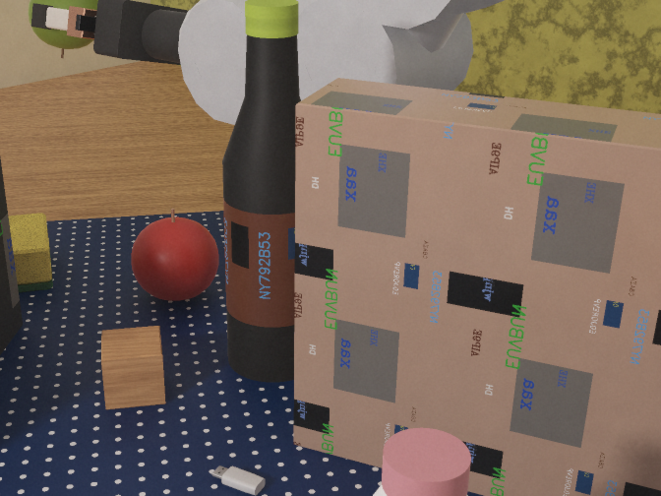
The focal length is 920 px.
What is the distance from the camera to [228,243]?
0.56 metres

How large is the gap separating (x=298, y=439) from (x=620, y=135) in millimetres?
243

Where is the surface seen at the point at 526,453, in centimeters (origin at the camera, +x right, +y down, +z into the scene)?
(9.9, 10.4, 46.8)

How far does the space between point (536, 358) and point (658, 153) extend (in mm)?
115

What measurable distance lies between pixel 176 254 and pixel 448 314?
25.4cm

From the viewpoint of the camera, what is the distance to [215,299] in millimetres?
682

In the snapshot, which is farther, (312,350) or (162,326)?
(162,326)

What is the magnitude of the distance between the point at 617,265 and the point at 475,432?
119 mm

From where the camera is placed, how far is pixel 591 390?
1.448ft

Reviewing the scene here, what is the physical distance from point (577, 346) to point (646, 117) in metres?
0.11

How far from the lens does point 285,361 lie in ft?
1.90

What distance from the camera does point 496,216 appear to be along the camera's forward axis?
0.42 m

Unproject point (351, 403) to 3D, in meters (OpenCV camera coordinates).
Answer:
(0.011, 0.084, 0.497)

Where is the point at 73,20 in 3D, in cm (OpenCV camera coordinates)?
(-24.4, -21.6, 86.4)

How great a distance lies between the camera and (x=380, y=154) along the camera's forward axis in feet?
1.43

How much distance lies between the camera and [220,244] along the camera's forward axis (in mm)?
772

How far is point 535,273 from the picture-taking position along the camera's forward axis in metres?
0.43

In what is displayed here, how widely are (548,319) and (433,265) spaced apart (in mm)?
59

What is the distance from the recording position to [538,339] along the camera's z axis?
44.1 cm
